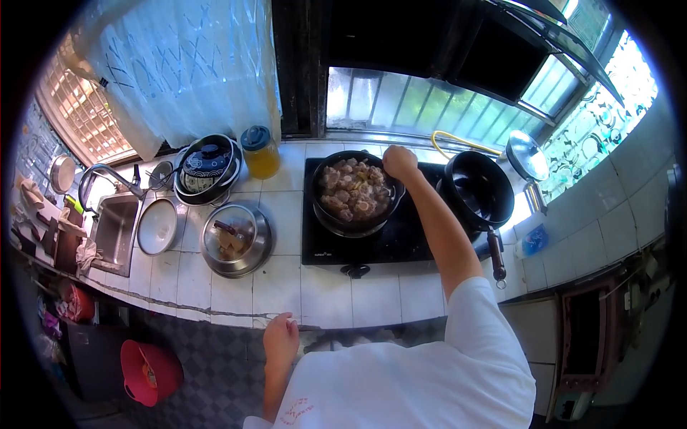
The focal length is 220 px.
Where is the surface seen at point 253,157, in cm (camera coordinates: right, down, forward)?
(-31.1, -21.1, 66.3)

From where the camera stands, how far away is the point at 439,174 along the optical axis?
74.8 cm

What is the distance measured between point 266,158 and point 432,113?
0.70 metres

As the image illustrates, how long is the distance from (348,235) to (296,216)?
0.20 m

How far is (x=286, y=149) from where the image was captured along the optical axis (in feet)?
2.66

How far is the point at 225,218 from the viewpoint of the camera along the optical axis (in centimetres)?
63.1

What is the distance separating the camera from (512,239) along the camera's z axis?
30.25 inches

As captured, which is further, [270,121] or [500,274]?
[270,121]

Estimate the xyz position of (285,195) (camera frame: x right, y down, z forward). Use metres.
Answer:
(-0.215, -0.089, 0.744)

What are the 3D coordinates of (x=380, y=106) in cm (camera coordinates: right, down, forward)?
(13.4, -47.0, 81.0)

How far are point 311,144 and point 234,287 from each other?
596 millimetres

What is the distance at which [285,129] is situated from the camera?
31.68 inches

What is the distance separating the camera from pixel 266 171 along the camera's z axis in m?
0.73

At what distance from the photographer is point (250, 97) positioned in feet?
1.82

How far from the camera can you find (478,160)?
672 mm

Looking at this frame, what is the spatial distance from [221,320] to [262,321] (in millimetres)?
142

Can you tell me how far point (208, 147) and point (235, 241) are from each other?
348 millimetres

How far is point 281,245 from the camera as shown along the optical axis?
657mm

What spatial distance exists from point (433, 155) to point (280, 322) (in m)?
0.86
